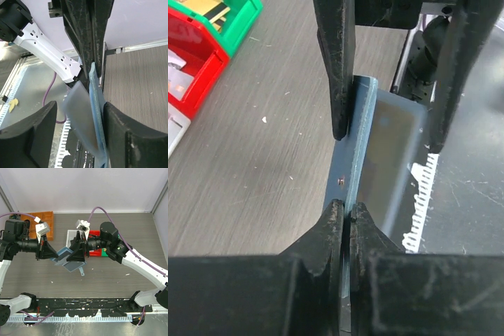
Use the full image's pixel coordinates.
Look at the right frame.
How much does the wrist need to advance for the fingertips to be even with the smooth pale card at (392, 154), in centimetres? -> 3 centimetres
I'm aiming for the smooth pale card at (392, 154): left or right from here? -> right
